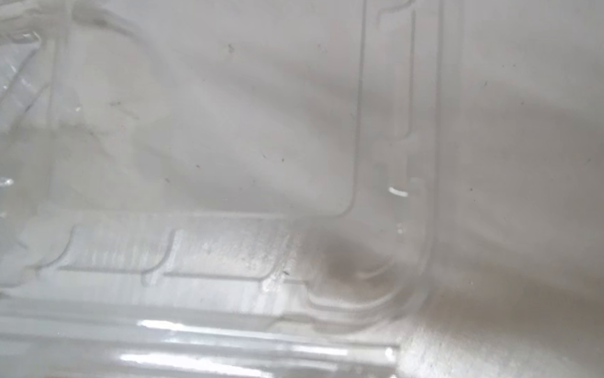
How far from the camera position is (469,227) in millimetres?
140

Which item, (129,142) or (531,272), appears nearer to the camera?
(531,272)

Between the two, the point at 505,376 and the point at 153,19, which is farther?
the point at 153,19

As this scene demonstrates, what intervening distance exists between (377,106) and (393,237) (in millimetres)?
39

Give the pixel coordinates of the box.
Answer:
(233, 357)

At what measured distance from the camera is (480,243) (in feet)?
0.457

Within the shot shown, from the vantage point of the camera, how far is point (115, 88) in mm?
185

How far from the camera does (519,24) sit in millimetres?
134

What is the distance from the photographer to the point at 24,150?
200 mm

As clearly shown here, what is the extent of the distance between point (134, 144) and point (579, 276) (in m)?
0.156

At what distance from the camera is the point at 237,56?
0.547 ft

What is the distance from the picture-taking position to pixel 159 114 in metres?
0.179

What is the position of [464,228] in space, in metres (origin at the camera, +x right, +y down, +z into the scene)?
(0.052, 0.012, 0.141)

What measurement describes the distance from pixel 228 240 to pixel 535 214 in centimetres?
10.3

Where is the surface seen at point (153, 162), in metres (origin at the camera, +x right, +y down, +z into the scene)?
(-0.050, -0.008, 0.180)

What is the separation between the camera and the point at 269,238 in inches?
6.50

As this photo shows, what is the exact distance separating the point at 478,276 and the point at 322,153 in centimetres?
6.3

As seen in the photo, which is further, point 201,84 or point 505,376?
point 201,84
